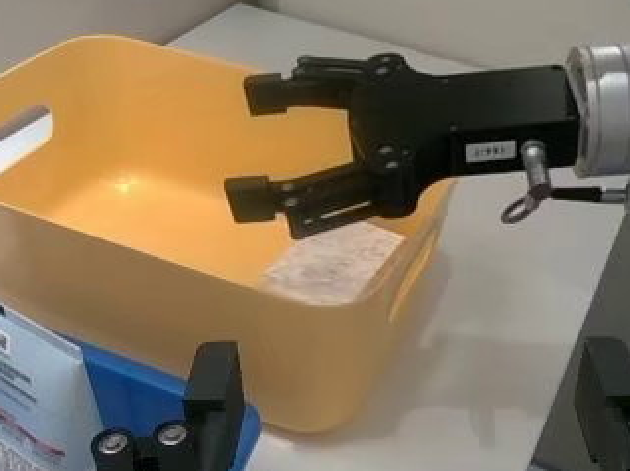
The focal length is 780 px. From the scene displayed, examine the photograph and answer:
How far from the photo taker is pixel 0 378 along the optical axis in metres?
0.286

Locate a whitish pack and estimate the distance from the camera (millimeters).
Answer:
(335, 266), 554 millimeters

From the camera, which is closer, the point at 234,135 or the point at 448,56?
the point at 234,135

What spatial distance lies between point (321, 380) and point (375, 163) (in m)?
0.148

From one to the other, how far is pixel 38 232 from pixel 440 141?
8.71 inches

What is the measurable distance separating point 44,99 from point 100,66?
52 millimetres

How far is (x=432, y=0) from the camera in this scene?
0.894 m

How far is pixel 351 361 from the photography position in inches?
16.11

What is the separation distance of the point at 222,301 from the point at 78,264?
0.088m

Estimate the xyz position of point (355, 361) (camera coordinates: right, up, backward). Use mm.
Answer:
(22, -67, -414)

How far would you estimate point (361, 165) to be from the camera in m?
0.316

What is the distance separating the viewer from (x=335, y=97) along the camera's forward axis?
14.32 inches

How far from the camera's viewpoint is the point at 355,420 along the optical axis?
47.4 cm

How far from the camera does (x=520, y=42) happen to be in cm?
87.6

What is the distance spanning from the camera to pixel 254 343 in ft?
1.297

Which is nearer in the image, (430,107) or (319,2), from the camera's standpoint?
(430,107)

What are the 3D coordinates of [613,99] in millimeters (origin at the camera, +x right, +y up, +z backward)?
(117, 53, -301)

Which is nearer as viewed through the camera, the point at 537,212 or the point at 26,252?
the point at 26,252
